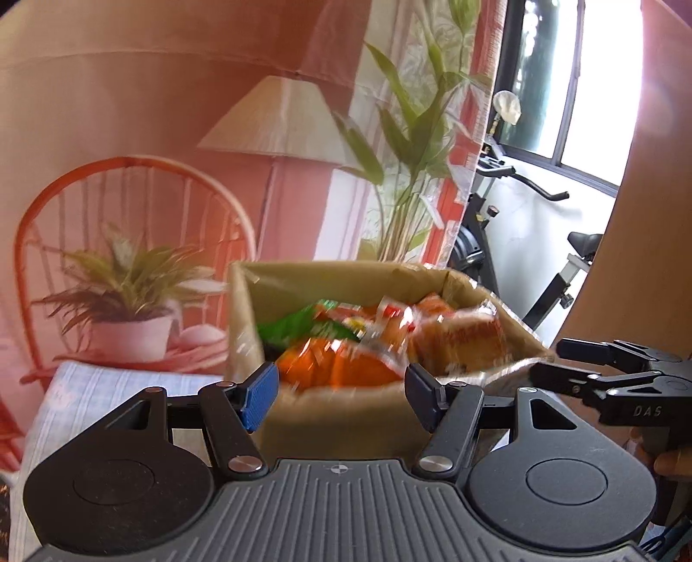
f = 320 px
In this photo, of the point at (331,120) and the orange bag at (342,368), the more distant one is the point at (331,120).
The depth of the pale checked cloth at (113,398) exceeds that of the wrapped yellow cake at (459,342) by 0.07 metres.
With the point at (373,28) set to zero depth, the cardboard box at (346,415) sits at -0.21 metres.
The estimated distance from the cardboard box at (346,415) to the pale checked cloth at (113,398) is 0.38 metres.
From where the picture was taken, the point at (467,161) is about 0.65 metres away.
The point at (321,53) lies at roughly 0.38 metres from the camera.
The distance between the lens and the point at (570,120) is 1.12 metres.
